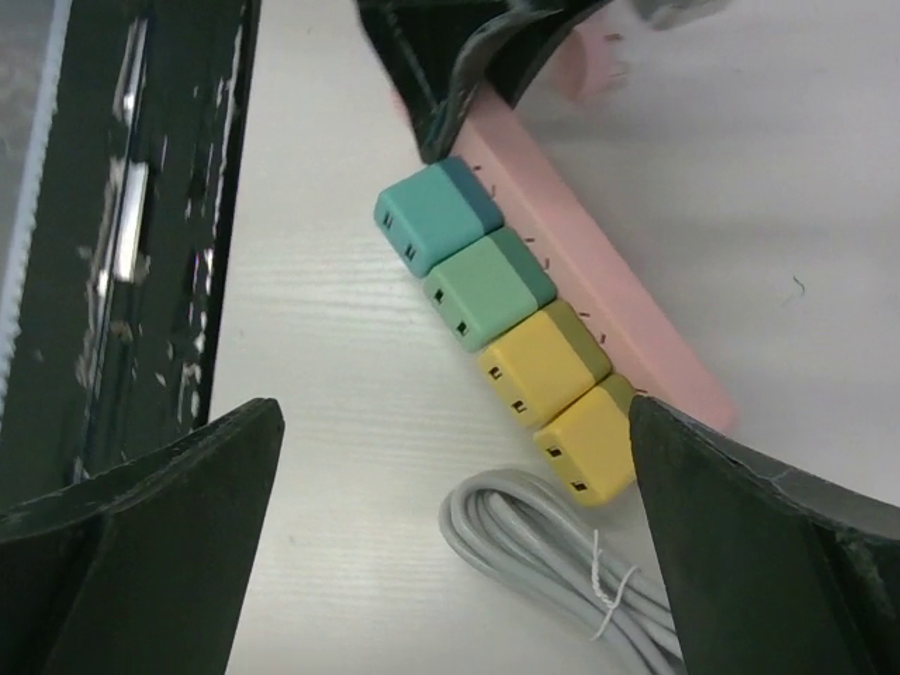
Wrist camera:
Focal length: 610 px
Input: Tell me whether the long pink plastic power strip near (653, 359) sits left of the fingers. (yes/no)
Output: No.
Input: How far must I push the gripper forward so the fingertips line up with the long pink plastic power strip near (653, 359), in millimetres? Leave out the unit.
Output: 75
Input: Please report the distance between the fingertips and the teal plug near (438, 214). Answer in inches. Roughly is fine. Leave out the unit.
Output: 6
